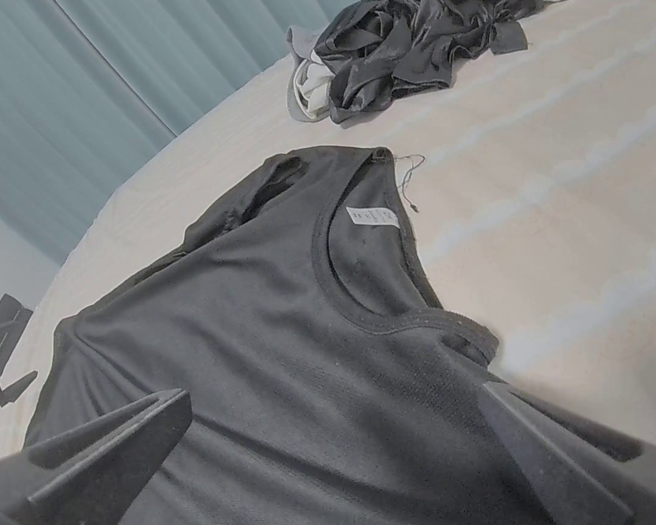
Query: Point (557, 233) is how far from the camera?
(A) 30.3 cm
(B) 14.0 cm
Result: (B) 14.0 cm
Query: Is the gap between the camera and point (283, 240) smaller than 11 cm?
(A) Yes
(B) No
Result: (B) No
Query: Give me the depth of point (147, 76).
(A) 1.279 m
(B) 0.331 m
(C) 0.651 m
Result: (A) 1.279 m
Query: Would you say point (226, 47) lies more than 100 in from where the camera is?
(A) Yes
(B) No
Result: (B) No
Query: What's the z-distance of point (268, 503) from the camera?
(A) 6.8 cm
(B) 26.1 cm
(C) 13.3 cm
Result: (C) 13.3 cm
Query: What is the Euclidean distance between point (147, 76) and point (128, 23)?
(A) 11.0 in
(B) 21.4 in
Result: (A) 11.0 in
